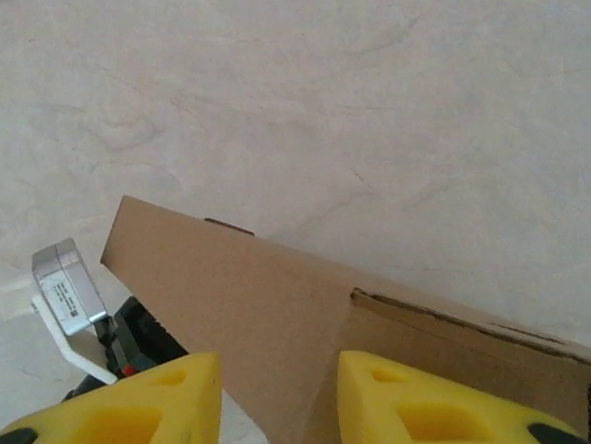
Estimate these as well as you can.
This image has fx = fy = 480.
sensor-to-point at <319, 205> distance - 396 millimeters
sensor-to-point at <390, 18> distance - 398 millimeters
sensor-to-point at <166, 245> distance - 187 millimeters
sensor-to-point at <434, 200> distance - 374 millimeters
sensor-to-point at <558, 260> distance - 348 millimeters
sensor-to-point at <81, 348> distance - 253 millimeters
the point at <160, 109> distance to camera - 446 millimeters
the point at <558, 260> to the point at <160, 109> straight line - 356 millimeters
